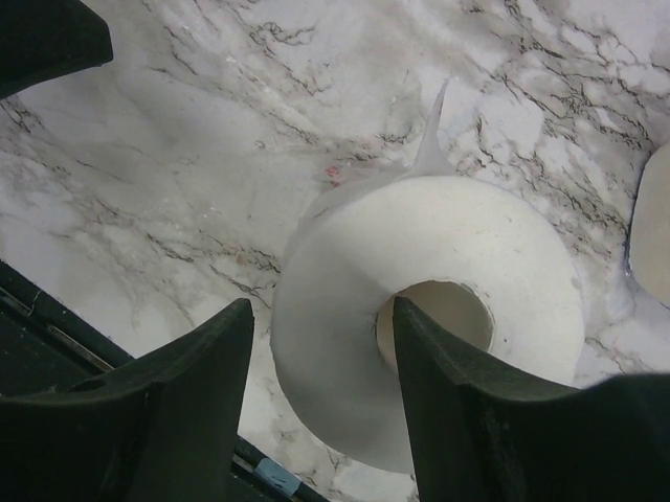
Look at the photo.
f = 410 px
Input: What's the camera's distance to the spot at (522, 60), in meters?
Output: 0.236 meters.
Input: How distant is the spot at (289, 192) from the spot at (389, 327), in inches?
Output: 5.0 inches.
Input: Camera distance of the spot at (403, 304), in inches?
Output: 5.2 inches.
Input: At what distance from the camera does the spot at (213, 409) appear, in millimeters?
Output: 101 millimeters.
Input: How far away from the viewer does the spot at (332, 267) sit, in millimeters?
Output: 132 millimeters.
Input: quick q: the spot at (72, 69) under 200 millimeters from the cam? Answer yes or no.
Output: Yes.
